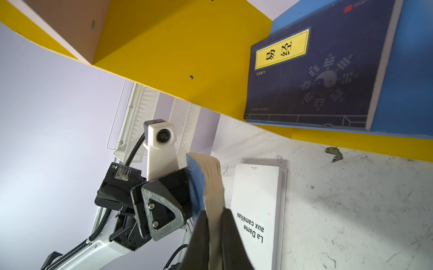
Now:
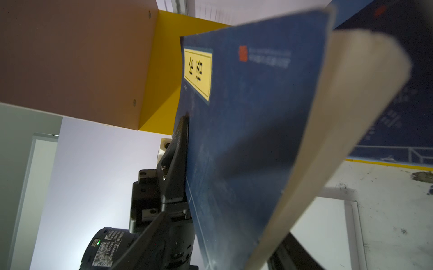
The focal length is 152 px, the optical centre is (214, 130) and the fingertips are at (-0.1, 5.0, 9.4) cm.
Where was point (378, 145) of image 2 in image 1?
[324, 114]
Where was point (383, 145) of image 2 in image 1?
[327, 114]
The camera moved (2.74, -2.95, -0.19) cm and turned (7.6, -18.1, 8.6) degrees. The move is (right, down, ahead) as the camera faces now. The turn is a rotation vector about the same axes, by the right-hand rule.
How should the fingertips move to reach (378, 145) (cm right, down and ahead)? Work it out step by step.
In image 1: (324, 114)
Lens distortion: small
Without the rotation = (324, 114) rotated by (-7.6, 18.1, -8.6) degrees = (416, 106)
Parallax in y = 106 - 145 = -39 px
Pixels from centre = 106 - 130 = -24 px
Depth = (focal length * move down - pixels from centre * move ahead) / parallax = (152 * (-2.95) - (-24) * (-0.19)) / (-39) = (-448.4 - 4.56) / (-39) = -452.96 / (-39) = 11.6 cm
Right of the camera = (x - centre x) * depth / focal length = (378 - 214) * 11.6 / 152 = 12.5 cm
Down from the camera = (y - centre y) * depth / focal length = (145 - 130) * 11.6 / 152 = 1.1 cm
From the fingertips = (right, down, depth) - fingertips = (12.5, 1.1, 11.6) - (-0.1, 5.0, 9.4) = (12.6, -3.9, 2.2) cm
Would the fingertips close on that exact spot? no
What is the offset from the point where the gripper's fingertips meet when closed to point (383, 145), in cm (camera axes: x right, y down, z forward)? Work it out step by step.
In image 1: (327, 114)
Lens distortion: small
Without the rotation = (327, 114) rotated by (-7.6, 18.1, -8.6) degrees = (421, 105)
Parallax in y = 105 - 145 = -40 px
Pixels from centre = 105 - 130 = -25 px
Depth = (focal length * move down - pixels from centre * move ahead) / parallax = (152 * (-2.95) - (-25) * (-0.19)) / (-40) = (-448.4 - 4.75) / (-40) = -453.15 / (-40) = 11.3 cm
Right of the camera = (x - centre x) * depth / focal length = (383 - 214) * 11.3 / 152 = 12.6 cm
Down from the camera = (y - centre y) * depth / focal length = (145 - 130) * 11.3 / 152 = 1.1 cm
From the fingertips = (right, down, depth) - fingertips = (12.6, 1.1, 11.3) - (-0.1, 5.0, 9.4) = (12.7, -3.9, 1.9) cm
Would the fingertips close on that exact spot? no
